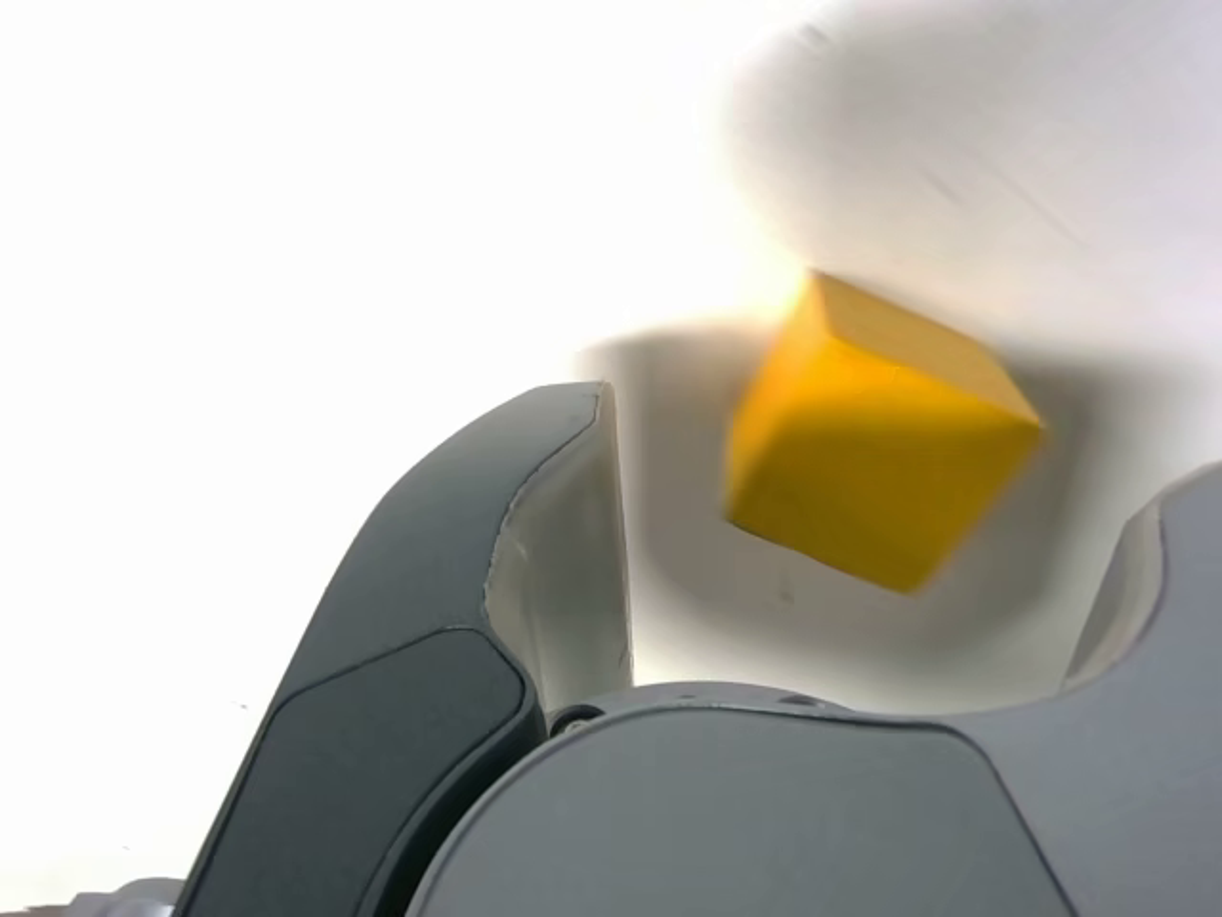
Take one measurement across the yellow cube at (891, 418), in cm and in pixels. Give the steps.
Real span ≈ 5.2 cm
Edges: (826, 562), (934, 324)
Apparent span = √((934 − 826)² + (562 − 324)²) = 261 px
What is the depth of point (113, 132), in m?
0.165
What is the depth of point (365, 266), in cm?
17.0
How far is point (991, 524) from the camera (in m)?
0.174
